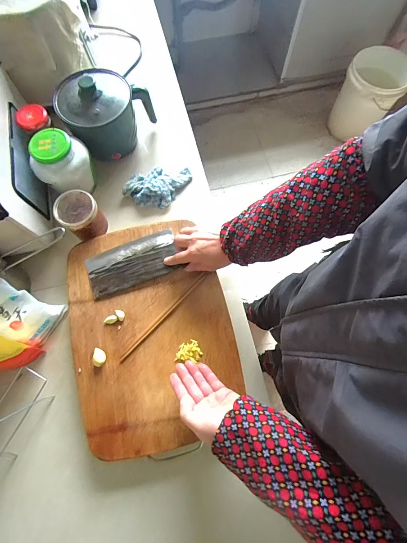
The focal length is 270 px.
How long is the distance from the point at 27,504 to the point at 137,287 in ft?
1.404

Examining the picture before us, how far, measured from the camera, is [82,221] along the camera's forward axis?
0.552 meters

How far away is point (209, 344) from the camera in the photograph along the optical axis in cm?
52.9

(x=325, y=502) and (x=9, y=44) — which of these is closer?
(x=325, y=502)

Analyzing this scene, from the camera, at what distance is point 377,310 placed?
8.67 inches

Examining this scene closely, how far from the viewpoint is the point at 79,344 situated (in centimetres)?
53.1

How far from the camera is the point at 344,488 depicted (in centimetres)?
28.8

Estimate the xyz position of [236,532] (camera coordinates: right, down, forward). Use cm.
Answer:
(6.4, 50.7, 53.0)

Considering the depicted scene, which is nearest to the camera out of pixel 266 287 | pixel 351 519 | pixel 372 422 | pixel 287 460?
pixel 372 422

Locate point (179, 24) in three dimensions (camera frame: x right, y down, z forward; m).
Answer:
(-0.148, -1.543, 1.705)

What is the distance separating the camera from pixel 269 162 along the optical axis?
5.273 ft

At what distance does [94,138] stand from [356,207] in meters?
0.562

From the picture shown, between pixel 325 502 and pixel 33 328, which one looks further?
pixel 33 328

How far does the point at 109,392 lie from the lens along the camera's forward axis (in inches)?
19.79

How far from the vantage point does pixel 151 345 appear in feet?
1.727

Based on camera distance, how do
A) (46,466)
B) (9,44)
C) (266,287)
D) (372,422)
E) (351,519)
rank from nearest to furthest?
1. (372,422)
2. (351,519)
3. (46,466)
4. (9,44)
5. (266,287)

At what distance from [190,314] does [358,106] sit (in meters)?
1.633

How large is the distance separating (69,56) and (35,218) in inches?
15.34

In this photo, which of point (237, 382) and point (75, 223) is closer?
point (237, 382)

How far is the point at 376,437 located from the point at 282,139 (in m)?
1.800

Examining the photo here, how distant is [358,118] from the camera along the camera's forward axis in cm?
155.1

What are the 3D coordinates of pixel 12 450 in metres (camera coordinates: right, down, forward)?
(-0.351, 0.328, 0.502)

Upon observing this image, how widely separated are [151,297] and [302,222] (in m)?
0.320
